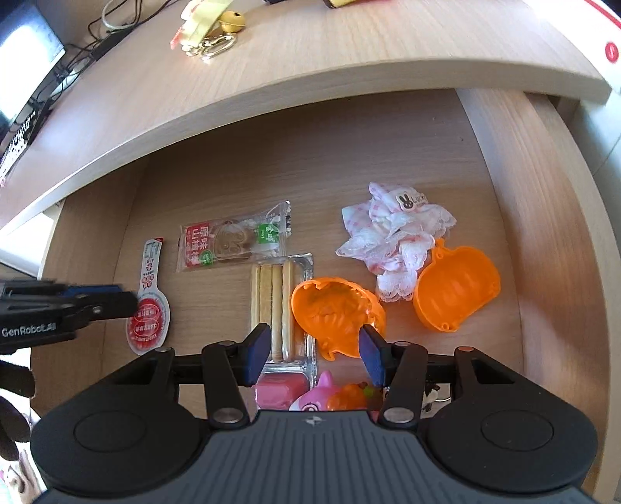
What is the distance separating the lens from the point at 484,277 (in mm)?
152

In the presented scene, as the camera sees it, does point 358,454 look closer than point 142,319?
Yes

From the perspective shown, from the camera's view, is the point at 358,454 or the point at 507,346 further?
the point at 507,346

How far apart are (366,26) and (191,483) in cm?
18.6

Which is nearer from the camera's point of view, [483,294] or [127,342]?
[483,294]

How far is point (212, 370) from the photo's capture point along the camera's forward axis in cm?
7.4

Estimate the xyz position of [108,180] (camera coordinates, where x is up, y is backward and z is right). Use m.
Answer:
(0.080, -0.251, -0.221)

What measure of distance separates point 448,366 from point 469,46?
133 millimetres

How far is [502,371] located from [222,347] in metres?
0.086

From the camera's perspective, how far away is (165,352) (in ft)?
0.262

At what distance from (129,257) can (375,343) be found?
0.865 ft

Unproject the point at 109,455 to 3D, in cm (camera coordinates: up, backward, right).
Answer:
(-3.7, -3.5, -3.9)

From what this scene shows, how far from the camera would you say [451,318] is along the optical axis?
0.147 metres

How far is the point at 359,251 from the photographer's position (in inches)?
6.86

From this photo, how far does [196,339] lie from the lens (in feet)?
0.683

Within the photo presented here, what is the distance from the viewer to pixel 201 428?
51 mm

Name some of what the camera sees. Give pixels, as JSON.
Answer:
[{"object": "drawer", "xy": [543, 217]}]

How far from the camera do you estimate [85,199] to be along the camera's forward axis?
22.4 centimetres
